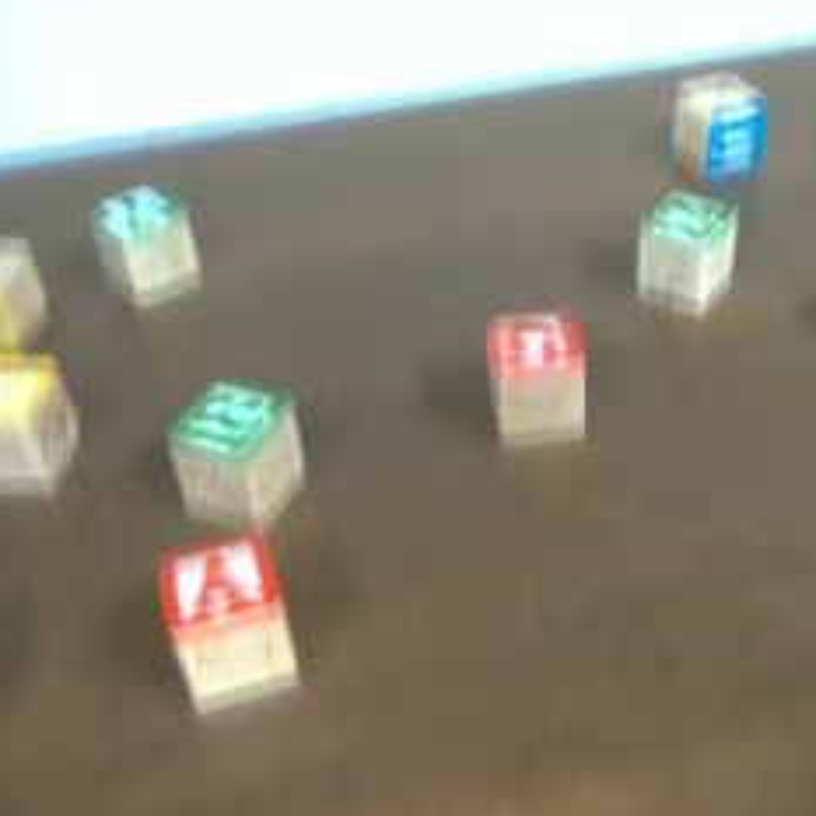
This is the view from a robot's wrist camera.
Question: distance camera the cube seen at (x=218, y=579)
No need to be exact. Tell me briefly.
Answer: In camera coordinates, the cube seen at (x=218, y=579) has a depth of 31 cm.

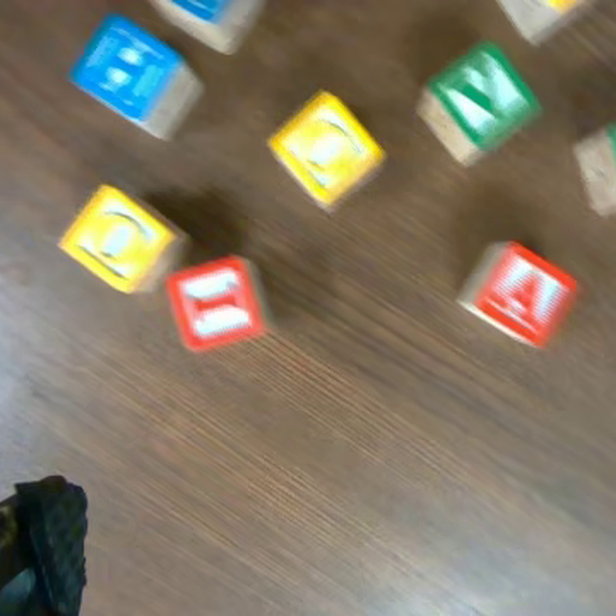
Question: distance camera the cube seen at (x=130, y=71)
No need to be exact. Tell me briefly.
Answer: In camera coordinates, the cube seen at (x=130, y=71) has a depth of 21 cm.

